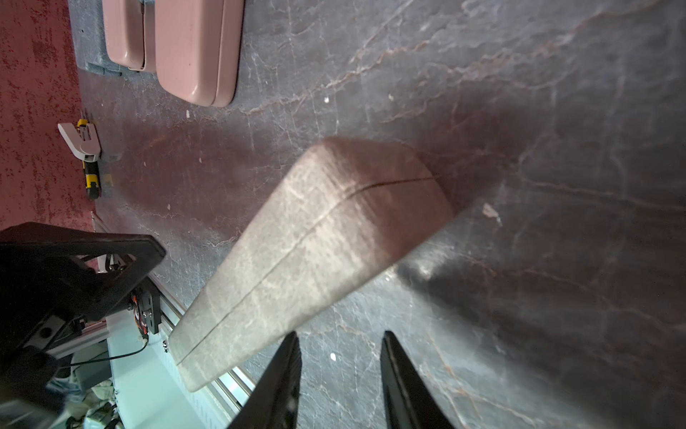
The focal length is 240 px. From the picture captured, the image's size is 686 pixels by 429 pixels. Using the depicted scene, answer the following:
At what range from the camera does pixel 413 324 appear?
12.1cm

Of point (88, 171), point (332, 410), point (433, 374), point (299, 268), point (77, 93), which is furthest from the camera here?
point (77, 93)

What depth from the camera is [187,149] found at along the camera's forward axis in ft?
0.789

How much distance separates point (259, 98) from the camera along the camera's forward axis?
167mm

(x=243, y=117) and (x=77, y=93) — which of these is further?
(x=77, y=93)

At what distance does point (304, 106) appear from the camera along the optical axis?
0.144m

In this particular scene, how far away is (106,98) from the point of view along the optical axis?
1.245 feet

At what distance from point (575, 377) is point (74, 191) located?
2.714ft

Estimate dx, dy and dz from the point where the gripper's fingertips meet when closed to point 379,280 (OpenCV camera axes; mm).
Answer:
(21, -16, 34)

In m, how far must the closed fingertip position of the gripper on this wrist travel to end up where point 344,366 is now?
0.072

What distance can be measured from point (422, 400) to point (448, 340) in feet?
0.182

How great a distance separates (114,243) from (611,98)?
226 millimetres

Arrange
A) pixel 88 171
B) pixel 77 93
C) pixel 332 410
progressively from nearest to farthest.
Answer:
1. pixel 332 410
2. pixel 88 171
3. pixel 77 93

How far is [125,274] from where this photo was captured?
15.1 cm

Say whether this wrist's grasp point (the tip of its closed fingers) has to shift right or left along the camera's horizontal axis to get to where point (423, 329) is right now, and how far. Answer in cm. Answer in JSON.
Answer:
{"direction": "right", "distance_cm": 4.1}

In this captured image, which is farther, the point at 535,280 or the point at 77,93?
the point at 77,93

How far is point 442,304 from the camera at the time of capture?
0.365 feet

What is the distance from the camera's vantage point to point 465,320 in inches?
4.19

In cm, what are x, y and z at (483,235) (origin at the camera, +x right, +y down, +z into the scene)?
(5.9, 0.9, 9.8)

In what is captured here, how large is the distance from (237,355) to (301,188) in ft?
0.237

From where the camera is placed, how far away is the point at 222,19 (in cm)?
15.5

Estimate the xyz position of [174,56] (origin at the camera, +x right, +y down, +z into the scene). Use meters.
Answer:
(-0.114, -0.100, 0.167)

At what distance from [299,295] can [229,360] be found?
0.058 m

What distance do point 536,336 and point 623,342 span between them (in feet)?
0.074

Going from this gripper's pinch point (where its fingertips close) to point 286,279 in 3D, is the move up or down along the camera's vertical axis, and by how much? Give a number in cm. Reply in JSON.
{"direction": "up", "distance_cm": 3.3}

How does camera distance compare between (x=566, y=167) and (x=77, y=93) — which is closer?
(x=566, y=167)

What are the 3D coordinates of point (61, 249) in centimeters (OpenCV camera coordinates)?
(-15.2, 2.0, 13.1)
